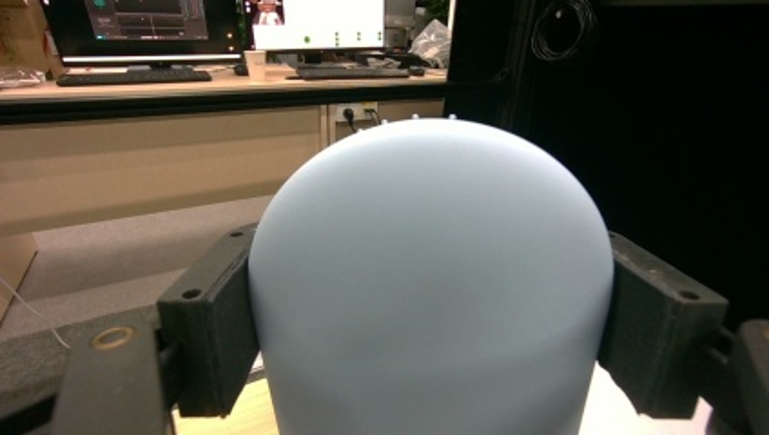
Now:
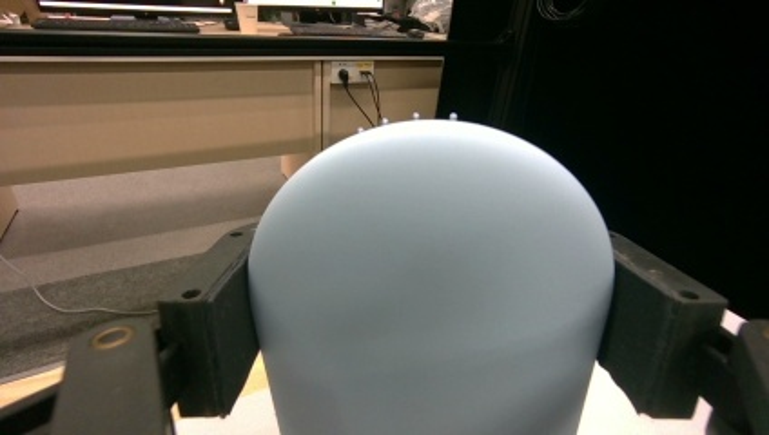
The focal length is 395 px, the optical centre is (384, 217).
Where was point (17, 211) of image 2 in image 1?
[36, 252]
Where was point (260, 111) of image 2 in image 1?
[269, 151]
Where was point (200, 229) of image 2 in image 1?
hidden
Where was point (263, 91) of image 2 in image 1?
[272, 132]
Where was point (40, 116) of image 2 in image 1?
[62, 166]
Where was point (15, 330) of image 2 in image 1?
[35, 374]
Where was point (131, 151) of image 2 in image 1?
[146, 194]
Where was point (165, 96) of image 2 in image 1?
[179, 142]
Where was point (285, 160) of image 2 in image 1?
hidden
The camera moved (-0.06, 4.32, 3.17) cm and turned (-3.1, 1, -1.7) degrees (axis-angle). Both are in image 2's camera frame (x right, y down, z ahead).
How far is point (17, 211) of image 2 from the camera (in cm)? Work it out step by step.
Same point in image 1: (36, 252)
Lens distortion: small
With the camera's turn undone = (36, 252) rotated by (3.1, -1, 1.7) degrees = (24, 220)
Disparity in y = 220 - 211 = 9 px, too small to triangulate
Estimated depth ≈ 167.7 cm
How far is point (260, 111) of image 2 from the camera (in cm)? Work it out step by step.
Same point in image 1: (269, 151)
Lens distortion: small
With the camera's turn undone = (269, 151) rotated by (3.1, -1, 1.7) degrees = (263, 125)
Disparity in y = 125 - 111 = 14 px
Pixels from centre = 125 - 217 = -92 px
Depth = (focal length · move down - pixels from centre · move ahead) / disparity = (395 · 4.32 - (-92) · 3.17) / 14 = (1706.4 - (-291.64)) / 14 = 1998.04 / 14 = 142.7 cm
